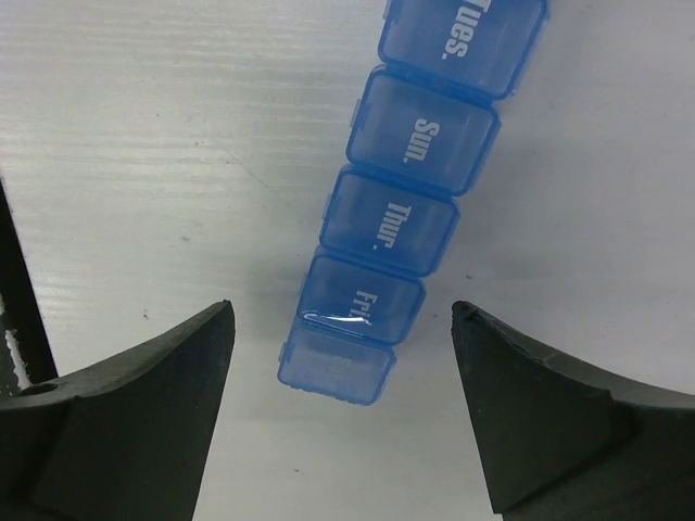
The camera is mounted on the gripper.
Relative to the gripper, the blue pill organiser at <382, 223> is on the right.
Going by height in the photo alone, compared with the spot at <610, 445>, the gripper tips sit higher.
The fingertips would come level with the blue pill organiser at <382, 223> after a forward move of 10 mm.
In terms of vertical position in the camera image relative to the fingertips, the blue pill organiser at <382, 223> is further up.
